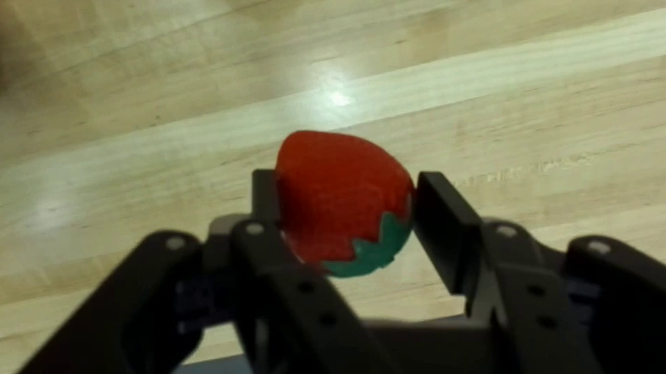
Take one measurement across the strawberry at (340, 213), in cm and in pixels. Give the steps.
True size: about 4.5 cm
Opposite edges: (335, 276), (348, 134)
Size in the image = sqrt((348 - 335)^2 + (276 - 134)^2) = 143 px
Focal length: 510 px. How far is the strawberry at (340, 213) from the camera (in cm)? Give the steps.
Depth = focal length * true size / size in the image = 510 * 4.5 / 143 = 16.0 cm
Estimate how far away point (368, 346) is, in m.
0.078
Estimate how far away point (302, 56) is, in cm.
25.4
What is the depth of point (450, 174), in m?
0.295
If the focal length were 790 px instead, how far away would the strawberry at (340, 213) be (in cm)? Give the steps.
Depth = focal length * true size / size in the image = 790 * 4.5 / 143 = 24.9 cm
